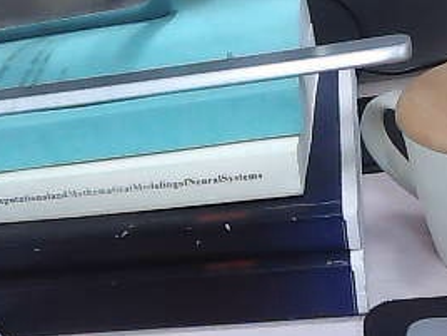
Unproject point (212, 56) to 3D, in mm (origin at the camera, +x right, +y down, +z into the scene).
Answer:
(-6, -57, 395)

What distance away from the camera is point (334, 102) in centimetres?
43.4

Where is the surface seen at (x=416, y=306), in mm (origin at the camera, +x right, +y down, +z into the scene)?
(86, 61, 332)

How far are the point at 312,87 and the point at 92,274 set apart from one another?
0.156m

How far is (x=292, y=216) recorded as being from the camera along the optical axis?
1.116ft

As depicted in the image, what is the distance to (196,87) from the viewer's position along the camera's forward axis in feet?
1.179

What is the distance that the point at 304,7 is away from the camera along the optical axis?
46.6 cm

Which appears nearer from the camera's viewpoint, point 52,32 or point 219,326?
point 219,326

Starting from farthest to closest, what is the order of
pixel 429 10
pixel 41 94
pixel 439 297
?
pixel 429 10 > pixel 41 94 > pixel 439 297

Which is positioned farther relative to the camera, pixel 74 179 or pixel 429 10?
pixel 429 10

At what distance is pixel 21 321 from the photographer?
1.214 feet

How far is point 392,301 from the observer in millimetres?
341

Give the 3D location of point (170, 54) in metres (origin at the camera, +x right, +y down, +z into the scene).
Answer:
(-0.028, -0.060, 0.409)

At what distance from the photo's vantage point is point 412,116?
1.117ft

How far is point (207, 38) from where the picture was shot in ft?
1.380

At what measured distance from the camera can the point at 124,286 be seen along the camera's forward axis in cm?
35.4

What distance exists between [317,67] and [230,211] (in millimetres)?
77

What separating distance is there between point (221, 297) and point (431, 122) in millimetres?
122

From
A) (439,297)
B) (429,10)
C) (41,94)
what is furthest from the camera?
(429,10)

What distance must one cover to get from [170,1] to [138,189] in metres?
0.154

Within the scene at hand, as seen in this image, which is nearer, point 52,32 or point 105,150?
point 105,150

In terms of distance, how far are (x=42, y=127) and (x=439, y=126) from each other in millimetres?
184

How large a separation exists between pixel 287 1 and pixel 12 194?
7.74 inches
